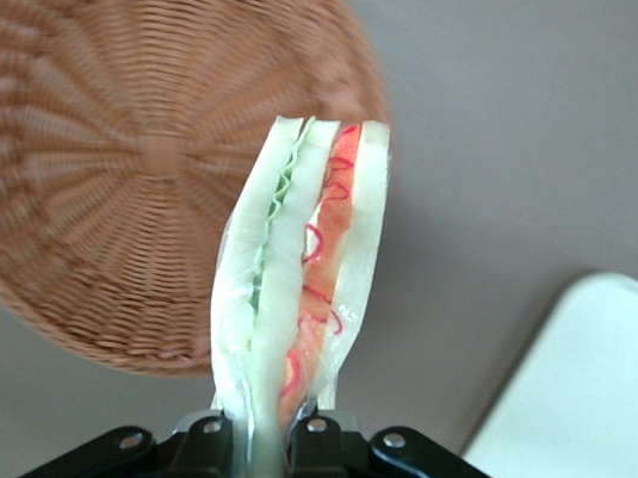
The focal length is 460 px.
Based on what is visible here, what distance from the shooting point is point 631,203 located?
317 mm

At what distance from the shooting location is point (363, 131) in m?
0.18

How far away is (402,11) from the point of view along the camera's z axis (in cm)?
29.6

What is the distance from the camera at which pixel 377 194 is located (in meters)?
0.17

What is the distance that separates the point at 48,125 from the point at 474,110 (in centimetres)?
29.1

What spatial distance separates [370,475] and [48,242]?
12.27 inches

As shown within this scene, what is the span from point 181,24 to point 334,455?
0.28 m

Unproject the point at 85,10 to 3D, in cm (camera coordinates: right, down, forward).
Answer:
(-15.0, -14.7, 29.4)

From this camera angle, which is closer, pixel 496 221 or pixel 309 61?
pixel 309 61

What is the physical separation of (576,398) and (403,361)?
13.5cm

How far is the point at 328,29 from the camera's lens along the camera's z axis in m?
0.25

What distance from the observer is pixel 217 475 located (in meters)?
0.09

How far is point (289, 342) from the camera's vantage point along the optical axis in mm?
134

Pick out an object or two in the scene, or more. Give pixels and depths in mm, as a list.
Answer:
- tray (598, 414): 355 mm
- basket (107, 163): 319 mm
- sandwich (303, 271): 147 mm

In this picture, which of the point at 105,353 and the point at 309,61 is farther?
the point at 105,353

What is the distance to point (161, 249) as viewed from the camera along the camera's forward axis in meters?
0.33

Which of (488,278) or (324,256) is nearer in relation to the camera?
(324,256)

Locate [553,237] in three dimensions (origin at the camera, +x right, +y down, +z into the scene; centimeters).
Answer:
(16.5, -0.1, 32.6)
